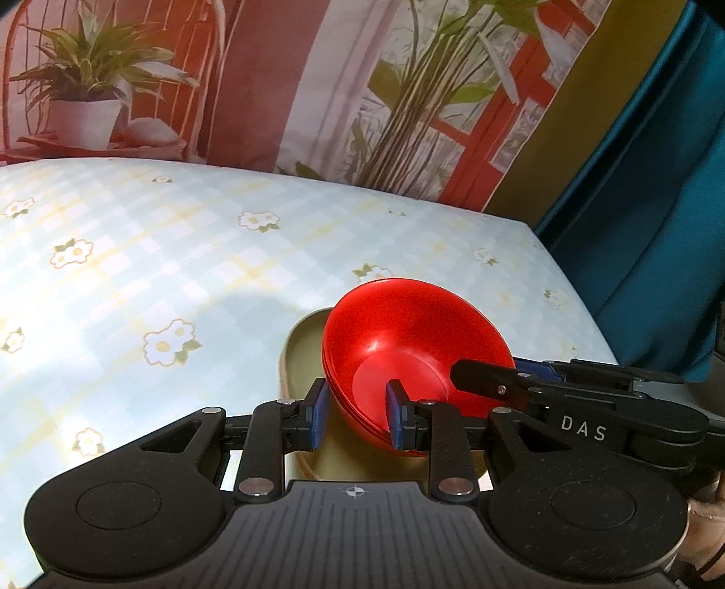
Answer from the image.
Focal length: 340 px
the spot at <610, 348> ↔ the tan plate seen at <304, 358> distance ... 49.0 cm
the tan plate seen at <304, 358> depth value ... 18.7 cm
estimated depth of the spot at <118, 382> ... 15.5 cm
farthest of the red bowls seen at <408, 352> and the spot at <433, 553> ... the red bowls seen at <408, 352>
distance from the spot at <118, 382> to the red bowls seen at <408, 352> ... 17.4 cm
